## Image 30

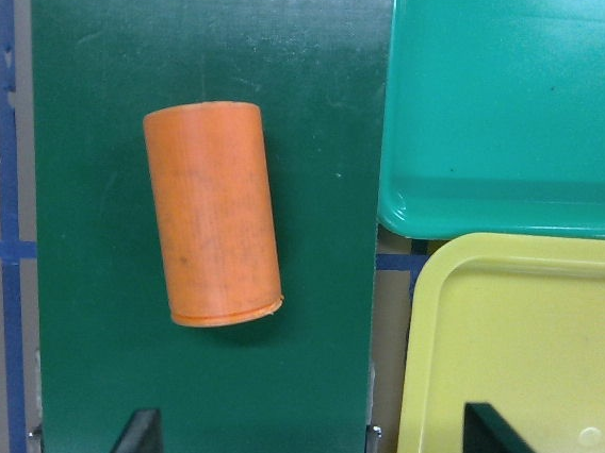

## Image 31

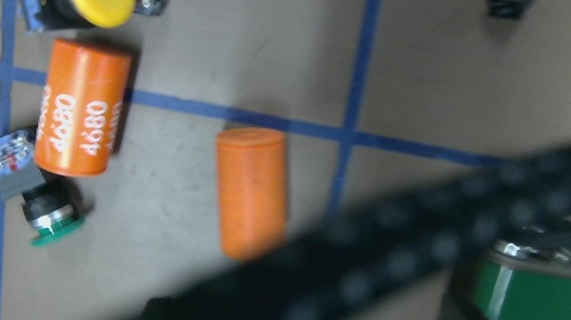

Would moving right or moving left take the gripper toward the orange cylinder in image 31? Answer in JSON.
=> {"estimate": "left"}
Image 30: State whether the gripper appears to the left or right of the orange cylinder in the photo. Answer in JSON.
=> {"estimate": "right"}
